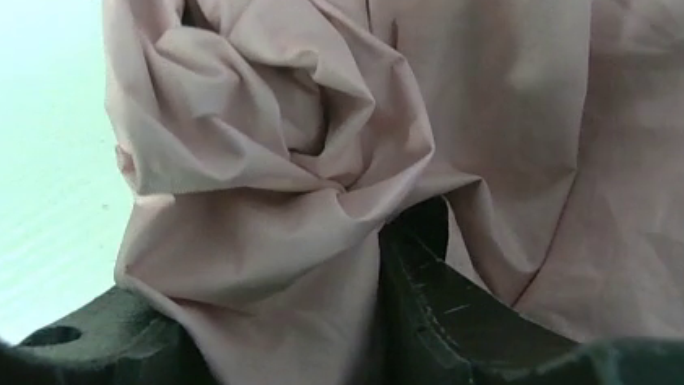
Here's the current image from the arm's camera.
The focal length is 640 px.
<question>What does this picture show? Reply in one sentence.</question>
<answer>It shows a close-up of crumpled, dusty pink fabric at the dark jaws of a gripper, with a pale surface on the left.</answer>
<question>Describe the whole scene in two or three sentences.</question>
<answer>A dusty pink cloth fills most of the view, bunched into thick folds near the middle and lying smoother on the right. Dark gripper jaws reach in from the bottom edge, with the cloth hanging down between them. A bright, pale greenish surface shows on the left.</answer>
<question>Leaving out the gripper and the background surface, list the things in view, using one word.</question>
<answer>Cloth</answer>
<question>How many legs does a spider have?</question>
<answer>A spider has eight legs.</answer>
